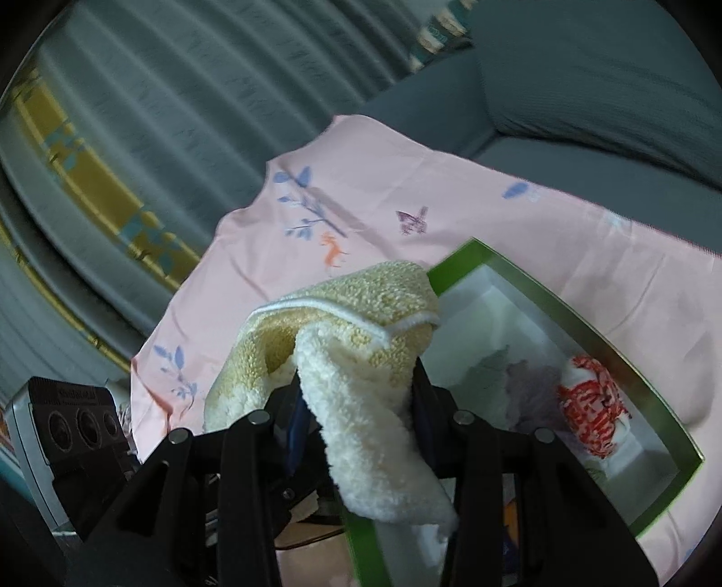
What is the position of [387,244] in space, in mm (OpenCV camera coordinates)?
(39, -81, 430)

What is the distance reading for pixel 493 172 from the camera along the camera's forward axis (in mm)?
363

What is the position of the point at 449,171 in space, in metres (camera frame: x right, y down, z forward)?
(0.144, -0.206, 0.410)

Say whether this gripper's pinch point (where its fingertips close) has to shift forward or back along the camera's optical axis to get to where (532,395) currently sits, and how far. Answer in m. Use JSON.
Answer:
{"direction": "forward", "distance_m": 0.025}

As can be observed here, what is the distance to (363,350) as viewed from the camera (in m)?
0.092

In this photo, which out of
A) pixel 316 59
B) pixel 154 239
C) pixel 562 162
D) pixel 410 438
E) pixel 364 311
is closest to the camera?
pixel 410 438

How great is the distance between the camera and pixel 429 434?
0.233 ft

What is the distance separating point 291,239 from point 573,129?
56.9cm

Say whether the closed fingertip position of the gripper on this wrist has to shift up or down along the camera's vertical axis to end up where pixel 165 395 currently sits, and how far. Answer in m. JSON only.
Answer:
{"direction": "down", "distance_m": 0.256}

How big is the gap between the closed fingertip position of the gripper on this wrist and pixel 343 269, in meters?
0.354

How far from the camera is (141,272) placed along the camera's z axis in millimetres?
882

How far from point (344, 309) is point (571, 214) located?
322 mm

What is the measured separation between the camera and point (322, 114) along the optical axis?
0.843 m

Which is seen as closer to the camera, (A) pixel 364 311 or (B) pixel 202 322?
(A) pixel 364 311

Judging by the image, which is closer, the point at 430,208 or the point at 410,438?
the point at 410,438

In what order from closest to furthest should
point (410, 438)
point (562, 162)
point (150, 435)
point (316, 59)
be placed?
point (410, 438) < point (562, 162) < point (150, 435) < point (316, 59)

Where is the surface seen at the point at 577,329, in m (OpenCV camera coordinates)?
(0.141, 0.022, 0.140)

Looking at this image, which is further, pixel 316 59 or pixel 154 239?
pixel 154 239

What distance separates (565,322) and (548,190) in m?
0.239

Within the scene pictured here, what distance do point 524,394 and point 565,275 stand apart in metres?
0.154

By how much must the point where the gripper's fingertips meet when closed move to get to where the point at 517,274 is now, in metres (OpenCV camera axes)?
(0.121, -0.054, 0.065)

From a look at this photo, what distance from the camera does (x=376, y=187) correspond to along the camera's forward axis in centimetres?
46.5

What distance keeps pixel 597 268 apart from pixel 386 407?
0.885 feet

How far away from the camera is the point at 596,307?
0.188 meters

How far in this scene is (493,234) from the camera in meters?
0.323

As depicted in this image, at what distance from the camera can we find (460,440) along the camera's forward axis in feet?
0.225

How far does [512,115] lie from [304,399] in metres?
0.590
